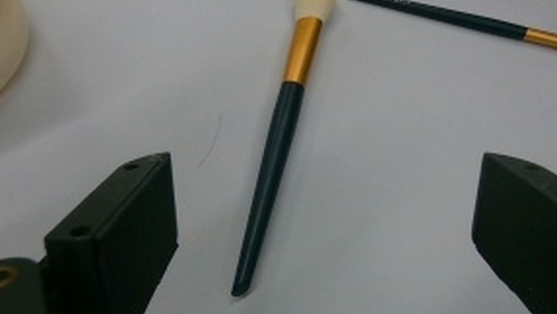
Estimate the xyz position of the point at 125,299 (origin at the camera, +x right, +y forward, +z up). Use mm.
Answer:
(-26, 73, -24)

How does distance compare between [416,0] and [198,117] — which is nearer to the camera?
[198,117]

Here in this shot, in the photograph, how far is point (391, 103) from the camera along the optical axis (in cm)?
21.9

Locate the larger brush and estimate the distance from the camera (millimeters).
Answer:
(288, 109), 206 millimeters

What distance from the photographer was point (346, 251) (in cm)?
18.5

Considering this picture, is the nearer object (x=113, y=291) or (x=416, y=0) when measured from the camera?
(x=113, y=291)

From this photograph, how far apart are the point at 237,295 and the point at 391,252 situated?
6.9cm

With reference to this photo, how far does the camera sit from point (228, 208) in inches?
7.54

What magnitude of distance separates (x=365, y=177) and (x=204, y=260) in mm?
83

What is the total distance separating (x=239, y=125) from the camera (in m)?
0.210

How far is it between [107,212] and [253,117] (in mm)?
144

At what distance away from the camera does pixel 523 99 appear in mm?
223

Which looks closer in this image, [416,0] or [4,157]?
[4,157]

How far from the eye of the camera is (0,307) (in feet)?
0.186

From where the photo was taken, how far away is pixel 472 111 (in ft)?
0.717

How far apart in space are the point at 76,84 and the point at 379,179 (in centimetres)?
15.9

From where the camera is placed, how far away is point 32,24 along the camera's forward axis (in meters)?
0.232

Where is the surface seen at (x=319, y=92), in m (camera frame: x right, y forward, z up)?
(0.022, 0.220, 0.034)
